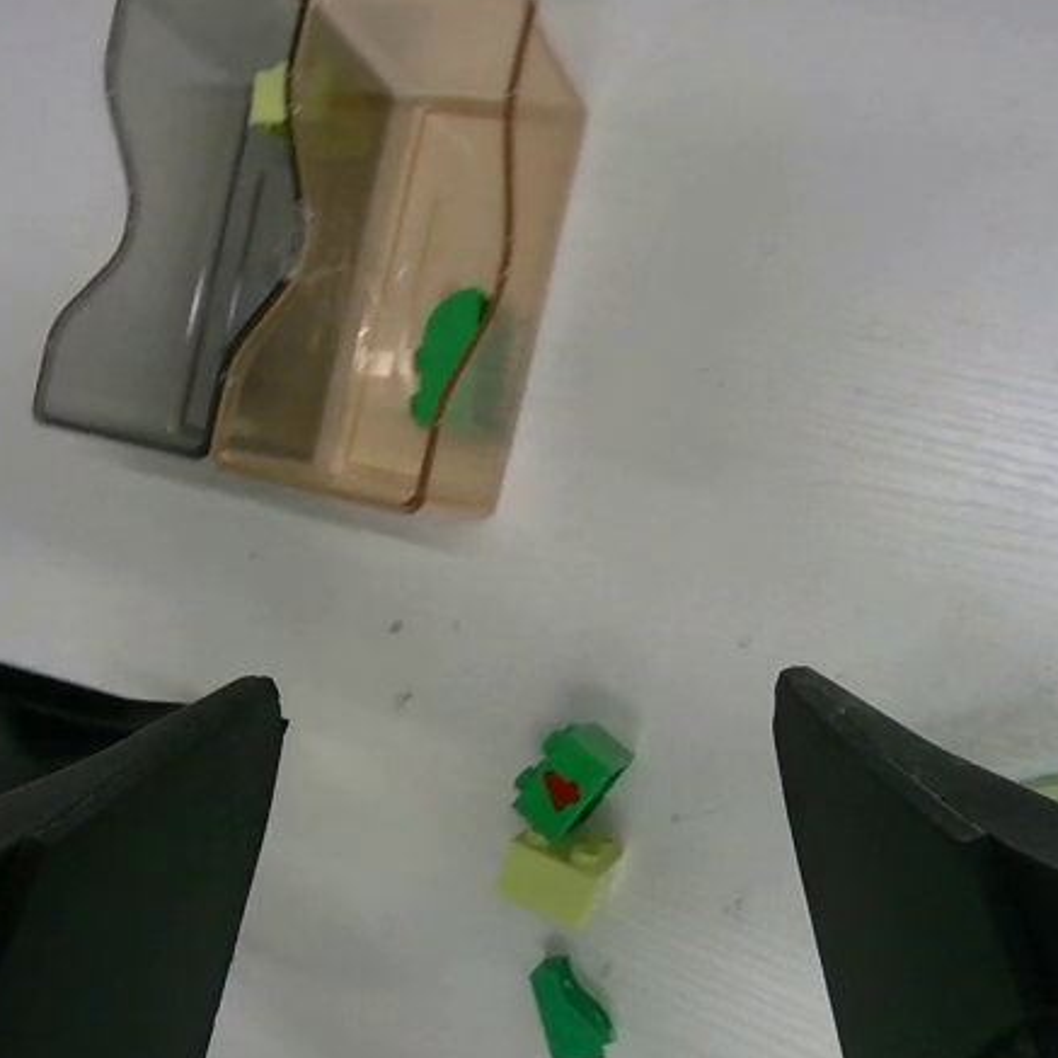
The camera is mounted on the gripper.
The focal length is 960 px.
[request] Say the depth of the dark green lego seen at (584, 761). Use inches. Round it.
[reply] The dark green lego seen at (584, 761) sits about 12 in away.
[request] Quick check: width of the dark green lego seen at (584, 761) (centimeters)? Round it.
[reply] 2 cm or so.
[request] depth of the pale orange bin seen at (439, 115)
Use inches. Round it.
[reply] 14 in from the camera.
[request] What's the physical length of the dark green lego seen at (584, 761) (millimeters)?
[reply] Maybe 39 mm.
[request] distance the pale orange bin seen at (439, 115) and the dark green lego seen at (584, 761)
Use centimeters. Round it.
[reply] About 24 cm.
